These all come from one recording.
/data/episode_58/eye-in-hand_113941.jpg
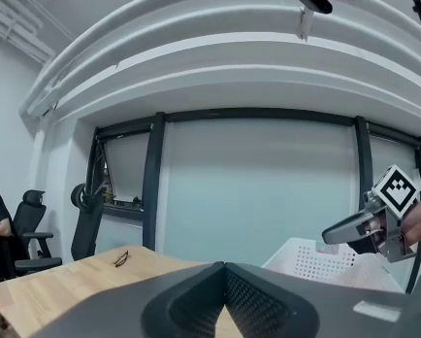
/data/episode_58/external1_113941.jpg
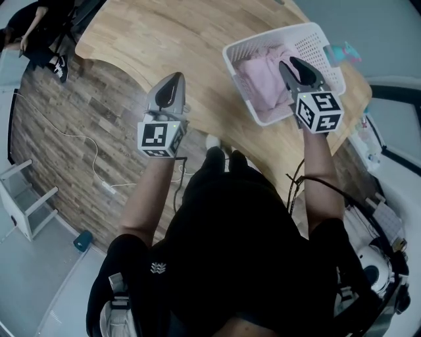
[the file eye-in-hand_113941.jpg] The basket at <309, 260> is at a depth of 37.1 centimetres.
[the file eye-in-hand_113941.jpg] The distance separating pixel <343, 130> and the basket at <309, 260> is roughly 118.1 centimetres.
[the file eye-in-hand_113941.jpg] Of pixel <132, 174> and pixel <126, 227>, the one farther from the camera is pixel <132, 174>.
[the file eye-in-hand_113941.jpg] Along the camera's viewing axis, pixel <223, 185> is 112.7 centimetres out.
